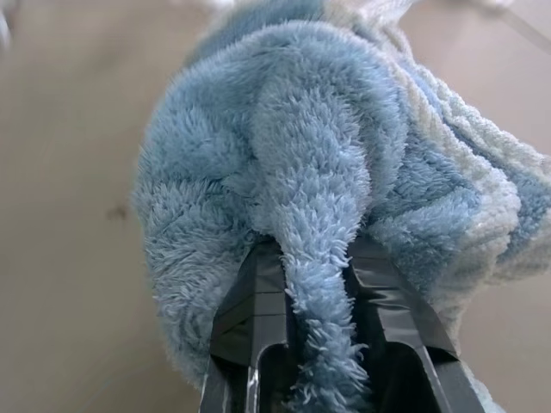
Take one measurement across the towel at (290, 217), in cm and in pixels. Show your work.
Real size ≈ 10.2 cm
Opposite edges: (160, 318), (453, 92)
Size in the image = √((453 - 160)² + (318 - 92)²) = 370 px
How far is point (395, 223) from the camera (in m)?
0.083
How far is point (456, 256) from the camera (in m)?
0.080
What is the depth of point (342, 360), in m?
0.058
